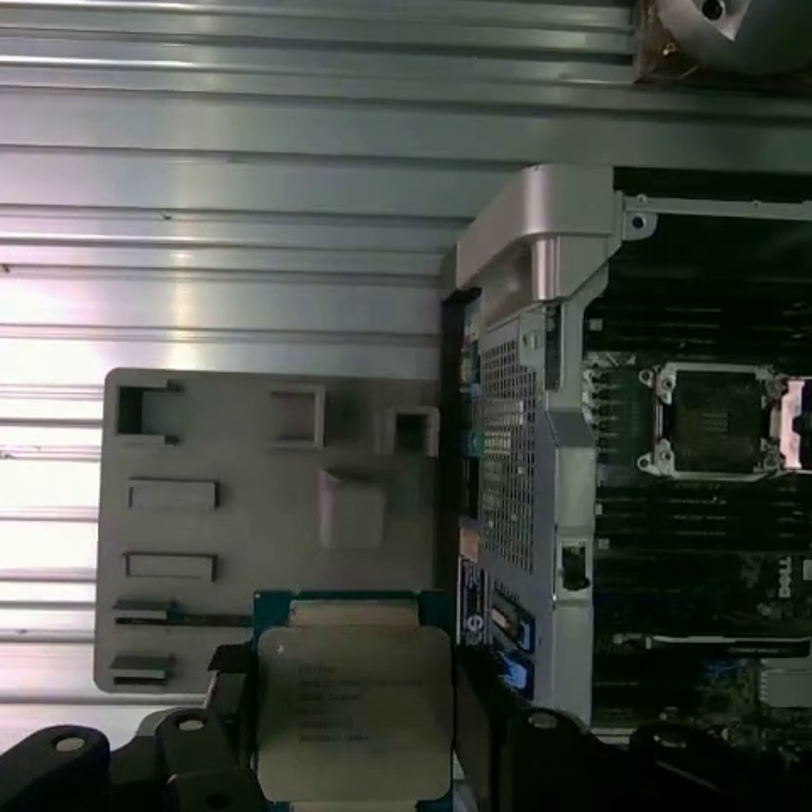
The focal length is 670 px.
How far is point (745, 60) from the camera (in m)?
0.437
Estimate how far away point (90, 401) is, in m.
0.437
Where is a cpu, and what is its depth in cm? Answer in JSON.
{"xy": [356, 711], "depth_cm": 14.1}
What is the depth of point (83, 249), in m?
0.439
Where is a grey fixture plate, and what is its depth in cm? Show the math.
Location: (215, 438)
Endpoints: (96, 530), (433, 541)
Apparent span = √((433 - 96)² + (541 - 530)²) = 337 px
Actual span ≈ 21.7 cm
Distance = focal length × actual span / apparent span = 670 × 21.7 / 337 = 43.1 cm
